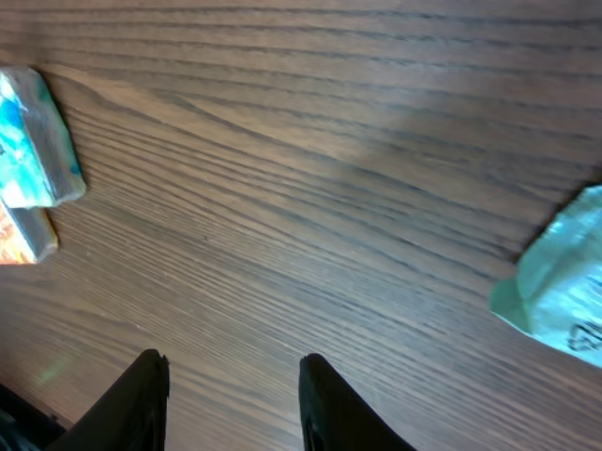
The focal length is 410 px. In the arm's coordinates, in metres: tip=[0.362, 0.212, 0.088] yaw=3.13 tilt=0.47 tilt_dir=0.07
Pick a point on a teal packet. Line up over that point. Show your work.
Teal packet: at (571, 301)
Where the gripper would land: (347, 216)
Error right in the image ≈ 0.074 m
Error up in the image ≈ -0.001 m
Image right, in the arm's axes = (cos(yaw), sin(yaw)) = (cos(3.13), sin(3.13)) = (-1.000, 0.012)
Image up, in the arm's axes = (-sin(yaw), cos(yaw)) = (-0.012, -1.000)
Move = error right × image right + error up × image up = 0.074 × (-1.000, 0.012) + (-0.001) × (-0.012, -1.000) = (-0.074, 0.002) m
Target = tip + move = (0.362, 0.212) + (-0.074, 0.002) = (0.288, 0.214) m
Length of the move = √((-0.074)² + 0.002²) = 0.074 m
Lined up before the move (within 0.02 m)? 0.074 ≥ 0.02, so no
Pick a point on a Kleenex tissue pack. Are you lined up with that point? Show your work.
Kleenex tissue pack: at (5, 104)
Where the gripper would land: (347, 216)
Error right in the image ≈ -0.168 m
Error up in the image ≈ 0.036 m
Image right, in the arm's axes = (cos(yaw), sin(yaw)) = (cos(3.13), sin(3.13)) = (-1.000, 0.012)
Image up, in the arm's axes = (-sin(yaw), cos(yaw)) = (-0.012, -1.000)
Move = error right × image right + error up × image up = -0.168 × (-1.000, 0.012) + 0.036 × (-0.012, -1.000) = (0.168, -0.038) m
Target = tip + move = (0.362, 0.212) + (0.168, -0.038) = (0.530, 0.174) m
Length of the move = √(0.168² + (-0.038)²) = 0.172 m
Lined up (within 0.02 m)? 0.172 ≥ 0.02, so no
